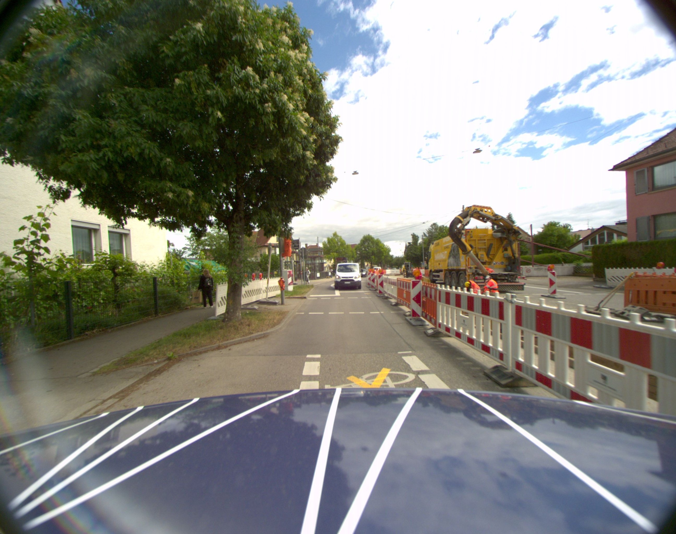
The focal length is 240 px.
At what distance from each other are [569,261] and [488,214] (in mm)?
36589

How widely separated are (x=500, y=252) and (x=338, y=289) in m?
10.4

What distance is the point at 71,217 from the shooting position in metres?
8.30

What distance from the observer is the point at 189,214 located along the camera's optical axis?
4.14 metres

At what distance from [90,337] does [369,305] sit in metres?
9.21

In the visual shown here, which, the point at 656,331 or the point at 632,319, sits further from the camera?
the point at 632,319

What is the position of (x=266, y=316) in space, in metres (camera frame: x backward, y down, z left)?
(-8.00, 1.58, 2.46)

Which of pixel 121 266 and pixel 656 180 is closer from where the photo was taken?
pixel 121 266

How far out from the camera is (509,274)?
42.0ft

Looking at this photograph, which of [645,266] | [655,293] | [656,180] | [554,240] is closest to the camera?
[655,293]

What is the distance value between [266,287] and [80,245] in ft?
22.9

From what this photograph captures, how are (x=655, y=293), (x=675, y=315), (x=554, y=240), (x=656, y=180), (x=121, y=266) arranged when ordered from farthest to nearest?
1. (x=554, y=240)
2. (x=656, y=180)
3. (x=121, y=266)
4. (x=655, y=293)
5. (x=675, y=315)

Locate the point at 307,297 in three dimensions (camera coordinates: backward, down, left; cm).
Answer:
(-1308, 152, 174)

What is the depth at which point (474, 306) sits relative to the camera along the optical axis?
9723 mm

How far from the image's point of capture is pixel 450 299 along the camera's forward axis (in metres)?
11.8

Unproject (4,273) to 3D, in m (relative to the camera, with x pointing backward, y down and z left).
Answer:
(-6.55, 0.09, 9.25)

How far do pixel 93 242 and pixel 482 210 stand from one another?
16826 millimetres

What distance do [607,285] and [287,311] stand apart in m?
17.2

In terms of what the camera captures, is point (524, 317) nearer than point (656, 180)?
Yes

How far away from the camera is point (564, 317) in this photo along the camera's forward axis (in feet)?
22.0

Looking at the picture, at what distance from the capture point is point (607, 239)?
39757 mm

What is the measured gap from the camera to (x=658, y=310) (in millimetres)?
6052

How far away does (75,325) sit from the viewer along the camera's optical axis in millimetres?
5464
